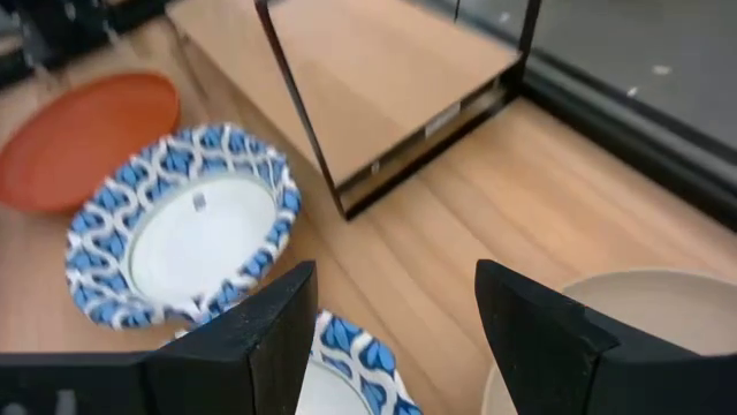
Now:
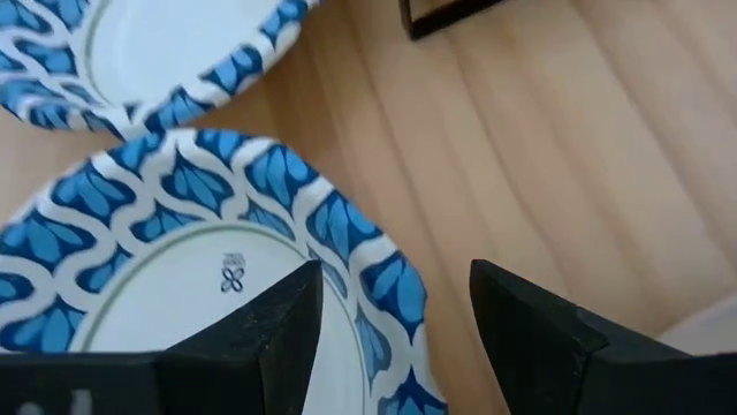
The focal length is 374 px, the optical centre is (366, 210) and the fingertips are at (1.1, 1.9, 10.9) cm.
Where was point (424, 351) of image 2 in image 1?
[402, 383]
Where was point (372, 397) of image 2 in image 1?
out of view
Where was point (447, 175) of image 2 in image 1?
[389, 294]
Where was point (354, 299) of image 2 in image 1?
[357, 374]
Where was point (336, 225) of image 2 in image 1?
[339, 334]
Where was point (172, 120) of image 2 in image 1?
[225, 302]
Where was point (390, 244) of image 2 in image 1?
[369, 335]
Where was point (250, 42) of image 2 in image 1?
[265, 247]
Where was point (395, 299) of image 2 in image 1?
[379, 360]
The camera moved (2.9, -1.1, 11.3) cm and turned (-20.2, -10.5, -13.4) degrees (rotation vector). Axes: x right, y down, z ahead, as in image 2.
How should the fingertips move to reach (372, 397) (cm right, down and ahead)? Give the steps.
Match in image 1: out of view, so can't triangulate
Depth ≈ 13.1 cm
Right of the camera = (x - centre x) * depth / focal length = (372 - 366) * 13.1 / 374 = 0.2 cm
Down from the camera = (y - centre y) * depth / focal length = (397 - 210) * 13.1 / 374 = 6.5 cm
From the fingertips = (right, down, depth) - fingertips = (0.2, 6.5, 13.1) - (1.1, 1.9, 10.9) = (-0.9, 4.6, 2.2) cm
Between the fingers? no
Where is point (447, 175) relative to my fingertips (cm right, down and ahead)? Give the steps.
Match in image 1: (389, 294)
Lens distortion: small
With the camera's turn undone = (389, 294) rotated by (20.2, 10.5, 13.4) degrees = (453, 173)
Parallax in x = 453 - 447 = 6 px, too small to triangulate
Depth ≈ 16.1 cm
Right of the camera = (x - centre x) * depth / focal length = (447 - 366) * 16.1 / 374 = 3.5 cm
Down from the camera = (y - centre y) * depth / focal length = (175 - 210) * 16.1 / 374 = -1.5 cm
From the fingertips = (right, down, depth) - fingertips = (3.5, -1.5, 16.1) - (1.1, 1.9, 10.9) = (2.4, -3.4, 5.2) cm
Between the fingers? no
